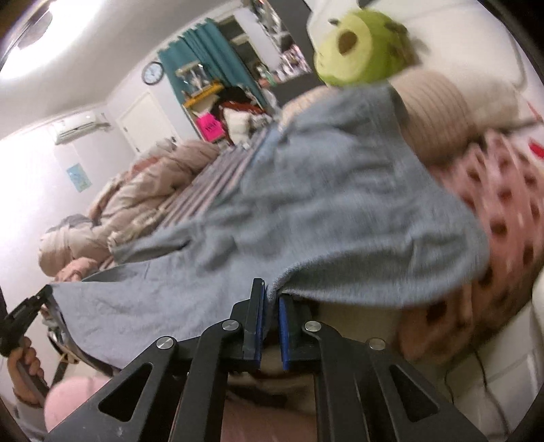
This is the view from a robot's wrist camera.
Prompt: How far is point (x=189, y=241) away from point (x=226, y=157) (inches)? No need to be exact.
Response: 33 inches

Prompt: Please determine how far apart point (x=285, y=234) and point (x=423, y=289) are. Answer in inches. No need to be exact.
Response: 6 inches

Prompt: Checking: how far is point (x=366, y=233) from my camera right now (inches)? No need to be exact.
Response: 6 inches

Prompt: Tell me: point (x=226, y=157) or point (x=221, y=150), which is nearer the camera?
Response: point (x=226, y=157)

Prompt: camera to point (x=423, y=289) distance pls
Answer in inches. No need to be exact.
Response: 4 inches

